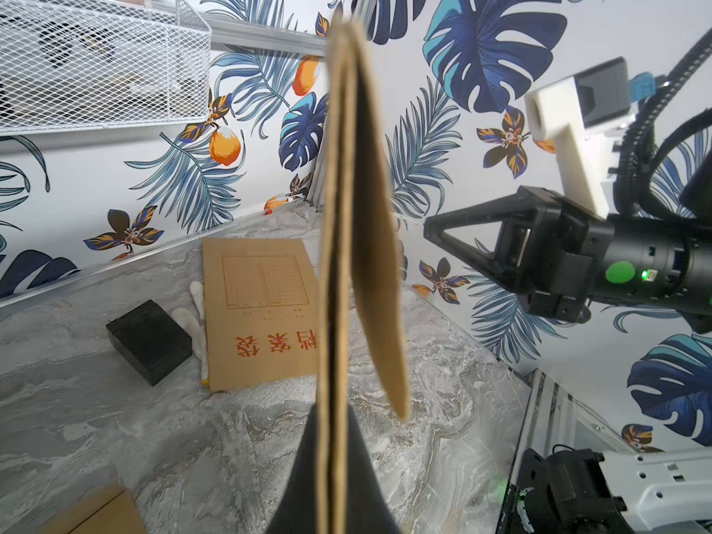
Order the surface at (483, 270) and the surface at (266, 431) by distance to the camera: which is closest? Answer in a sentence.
For the surface at (483, 270) versus the surface at (266, 431), closer to the camera is the surface at (483, 270).
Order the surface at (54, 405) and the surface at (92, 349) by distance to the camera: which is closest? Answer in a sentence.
For the surface at (54, 405) versus the surface at (92, 349), closer to the camera is the surface at (54, 405).
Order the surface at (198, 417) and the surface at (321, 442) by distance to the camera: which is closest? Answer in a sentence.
For the surface at (198, 417) versus the surface at (321, 442), closer to the camera is the surface at (321, 442).
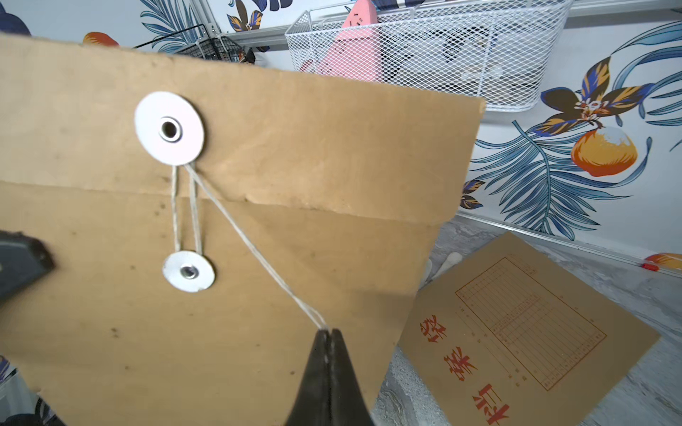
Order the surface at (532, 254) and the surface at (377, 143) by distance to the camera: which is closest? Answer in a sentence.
For the surface at (532, 254) versus the surface at (377, 143), closer to the camera is the surface at (377, 143).
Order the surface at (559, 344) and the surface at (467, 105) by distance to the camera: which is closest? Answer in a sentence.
For the surface at (559, 344) versus the surface at (467, 105), closer to the camera is the surface at (467, 105).
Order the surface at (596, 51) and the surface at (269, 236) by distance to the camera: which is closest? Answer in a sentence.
For the surface at (596, 51) versus the surface at (269, 236), closer to the camera is the surface at (269, 236).
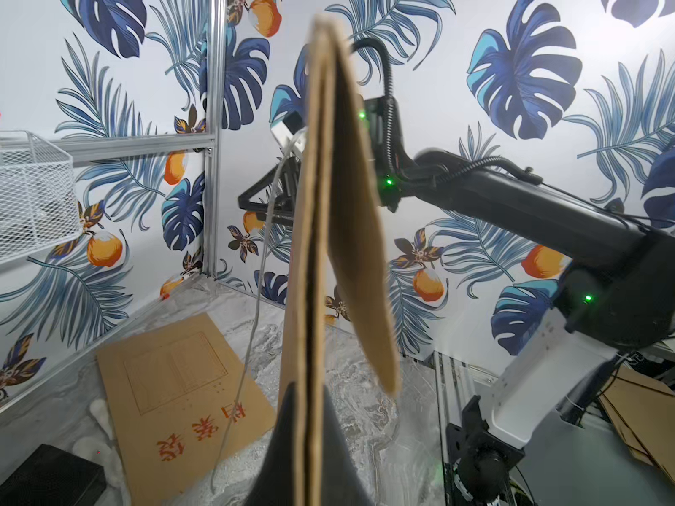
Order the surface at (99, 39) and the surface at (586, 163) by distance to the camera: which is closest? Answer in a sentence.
For the surface at (99, 39) versus the surface at (586, 163), closer to the camera is the surface at (99, 39).
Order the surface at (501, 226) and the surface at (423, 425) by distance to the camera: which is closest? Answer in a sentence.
For the surface at (501, 226) versus the surface at (423, 425), closer to the camera is the surface at (501, 226).
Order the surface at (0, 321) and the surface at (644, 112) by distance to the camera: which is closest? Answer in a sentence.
For the surface at (0, 321) versus the surface at (644, 112), closer to the camera is the surface at (0, 321).
